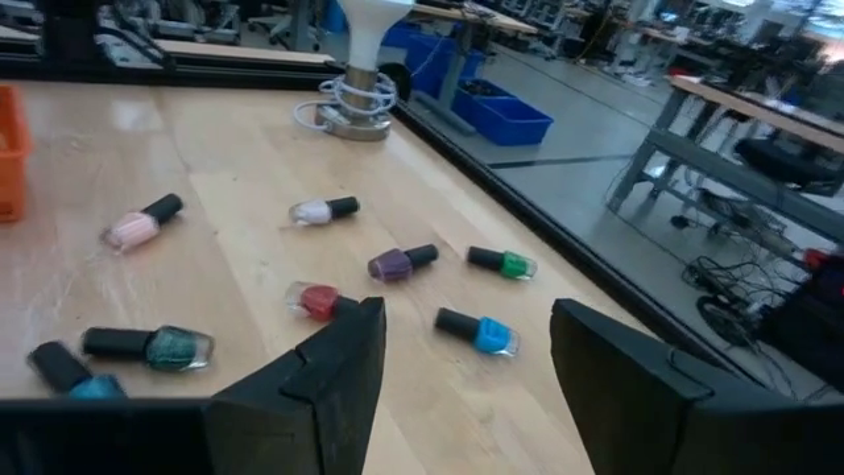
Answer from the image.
On a slide of this picture viewed from its reverse side, which way from the blue polish bottle seen at 493,338 is the green glitter bottle seen at 174,348, right or left?
Right.

After trading the spots of the blue polish bottle seen at 493,338 and the black cap seen at 62,371, which way would the black cap seen at 62,371 have moved in the picture, left or right?
Right.

If you cut the photo in half but wanted to keep the black cap seen at 62,371, which half would you throw away, right or left?
Right.

